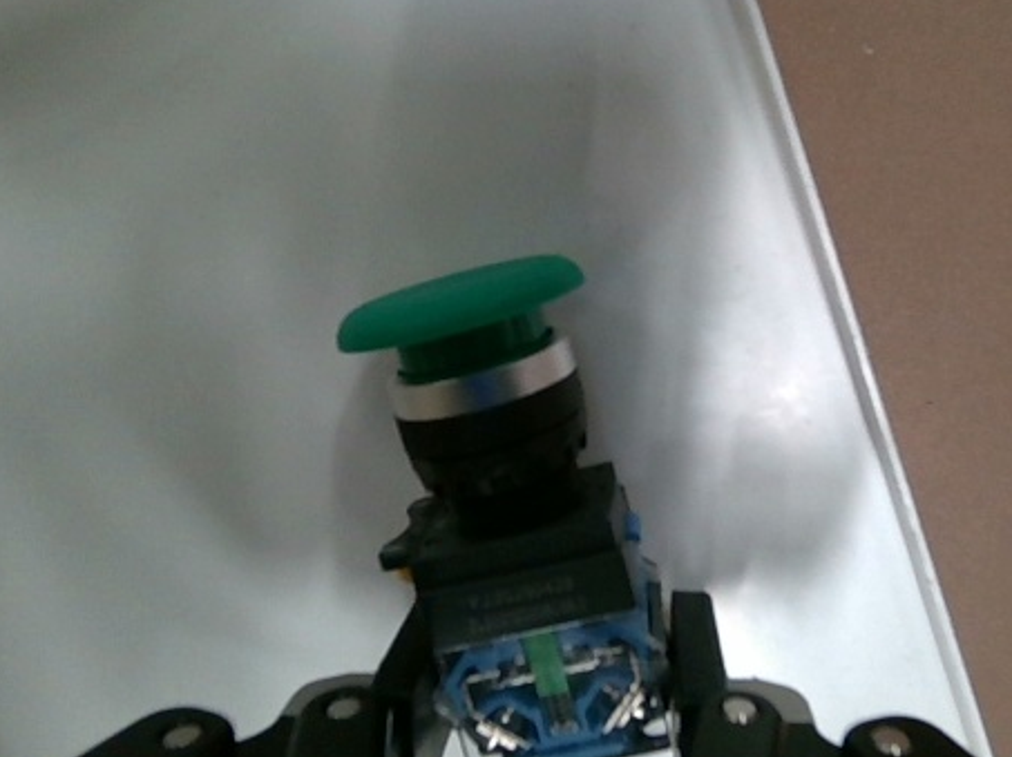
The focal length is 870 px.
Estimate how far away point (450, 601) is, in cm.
12.9
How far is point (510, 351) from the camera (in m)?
0.132
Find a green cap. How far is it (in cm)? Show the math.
Location: (459, 324)
Opposite edges: (354, 352), (559, 296)
Apparent size = √((559 − 354)² + (352 − 296)²) = 213 px
Actual size ≈ 3.2 cm
Distance from the camera = focal length × actual size / apparent size = 870 × 3.2 / 213 = 13.1 cm
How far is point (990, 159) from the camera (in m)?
0.179
